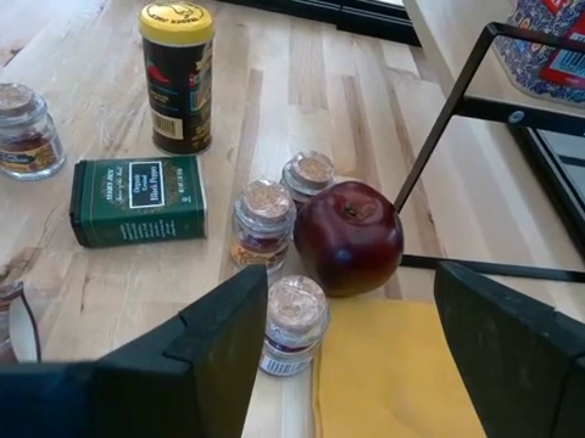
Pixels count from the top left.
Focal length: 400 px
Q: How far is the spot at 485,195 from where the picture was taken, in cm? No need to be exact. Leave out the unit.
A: 37
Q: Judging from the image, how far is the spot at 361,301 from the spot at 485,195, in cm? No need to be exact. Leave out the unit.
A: 19
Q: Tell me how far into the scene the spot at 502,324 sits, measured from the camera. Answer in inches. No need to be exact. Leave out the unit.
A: 3
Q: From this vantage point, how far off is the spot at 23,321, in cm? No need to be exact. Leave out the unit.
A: 22
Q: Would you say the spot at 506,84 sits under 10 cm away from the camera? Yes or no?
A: No.
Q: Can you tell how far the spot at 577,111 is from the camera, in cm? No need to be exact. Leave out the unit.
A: 20
